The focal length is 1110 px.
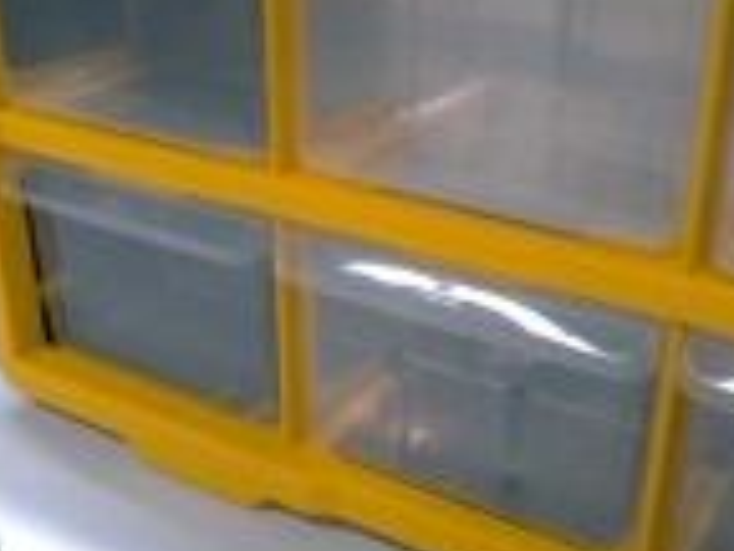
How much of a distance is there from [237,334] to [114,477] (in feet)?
0.25

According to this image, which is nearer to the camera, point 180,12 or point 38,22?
point 180,12

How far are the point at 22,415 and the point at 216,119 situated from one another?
16.4 cm

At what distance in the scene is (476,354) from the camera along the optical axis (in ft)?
1.03

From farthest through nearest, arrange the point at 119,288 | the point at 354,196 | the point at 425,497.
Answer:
the point at 119,288 → the point at 425,497 → the point at 354,196

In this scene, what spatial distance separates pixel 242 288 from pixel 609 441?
125 millimetres

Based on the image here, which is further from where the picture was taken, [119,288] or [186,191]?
[119,288]

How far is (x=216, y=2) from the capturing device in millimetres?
317

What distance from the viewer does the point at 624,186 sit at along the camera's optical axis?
0.27 meters

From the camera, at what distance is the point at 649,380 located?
279mm

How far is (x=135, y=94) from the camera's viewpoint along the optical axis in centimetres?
34.7

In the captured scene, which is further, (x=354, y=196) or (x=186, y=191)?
(x=186, y=191)

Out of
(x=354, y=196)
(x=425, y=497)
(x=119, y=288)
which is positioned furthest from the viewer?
(x=119, y=288)

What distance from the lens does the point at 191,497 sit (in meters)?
0.38

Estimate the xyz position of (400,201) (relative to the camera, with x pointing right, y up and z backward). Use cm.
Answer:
(0.9, 2.0, -30.4)

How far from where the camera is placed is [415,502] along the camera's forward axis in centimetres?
33.7

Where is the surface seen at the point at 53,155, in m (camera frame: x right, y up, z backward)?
(-0.103, 0.039, -0.368)

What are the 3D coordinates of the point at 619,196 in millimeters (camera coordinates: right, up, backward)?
(62, 19, -270)

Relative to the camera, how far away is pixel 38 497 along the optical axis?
37.9 cm

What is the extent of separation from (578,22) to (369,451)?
0.504ft

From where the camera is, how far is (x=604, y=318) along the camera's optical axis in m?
0.28

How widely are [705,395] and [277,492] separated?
15.3 cm

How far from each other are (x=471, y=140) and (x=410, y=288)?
45 mm
